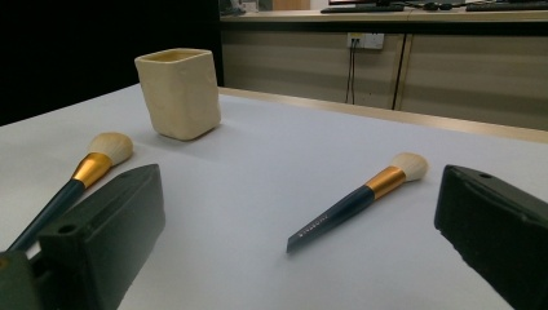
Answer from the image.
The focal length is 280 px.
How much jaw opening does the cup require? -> 9.6 cm.
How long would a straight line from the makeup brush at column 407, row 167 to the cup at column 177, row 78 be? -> 27.7 cm.
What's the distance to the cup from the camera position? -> 34.0 cm.
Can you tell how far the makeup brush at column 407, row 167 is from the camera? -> 27.6 cm.
